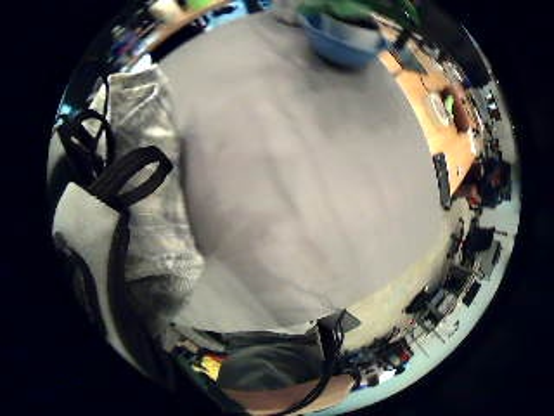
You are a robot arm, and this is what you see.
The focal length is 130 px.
In camera coordinates, point column 262, row 231 has a depth of 16.8 centimeters.
From the viewpoint of this photo, point column 352, row 179 is 17.7 centimeters away.
The range from the camera to point column 333, row 283 is 16.9 centimeters.
Measured from the camera, point column 328, row 113 is 18.2 centimeters away.
From the look of it, point column 326, row 118 is 18.2 centimeters from the camera.
Point column 376, row 175 has a depth from the camera of 17.9 centimeters.
Point column 189, row 169 sits 17.9 centimeters from the camera.
